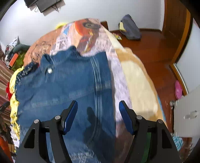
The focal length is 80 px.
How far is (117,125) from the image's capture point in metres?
0.14

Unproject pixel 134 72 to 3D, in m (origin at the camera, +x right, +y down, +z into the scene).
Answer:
(0.114, -0.034, 0.215)

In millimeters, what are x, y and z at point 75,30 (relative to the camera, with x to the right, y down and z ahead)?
(-156, -378, 444)

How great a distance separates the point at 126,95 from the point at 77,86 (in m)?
0.13

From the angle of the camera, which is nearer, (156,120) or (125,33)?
(156,120)

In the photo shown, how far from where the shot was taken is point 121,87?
0.609ft

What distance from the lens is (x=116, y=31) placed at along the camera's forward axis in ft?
4.05

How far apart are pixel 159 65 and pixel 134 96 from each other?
96.5 centimetres

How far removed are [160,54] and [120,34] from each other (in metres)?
0.81

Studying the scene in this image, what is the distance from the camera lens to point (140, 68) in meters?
0.23

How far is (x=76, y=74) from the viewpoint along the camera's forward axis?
22.1 cm

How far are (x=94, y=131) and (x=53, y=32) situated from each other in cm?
80.9

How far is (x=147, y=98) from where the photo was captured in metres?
0.17

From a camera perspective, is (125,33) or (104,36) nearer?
(104,36)

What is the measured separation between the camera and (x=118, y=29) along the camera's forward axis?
1.19 metres

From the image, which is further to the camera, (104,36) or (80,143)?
(104,36)

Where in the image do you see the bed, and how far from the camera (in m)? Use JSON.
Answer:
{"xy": [136, 75], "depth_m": 0.209}

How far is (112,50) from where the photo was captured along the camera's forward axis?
281 millimetres
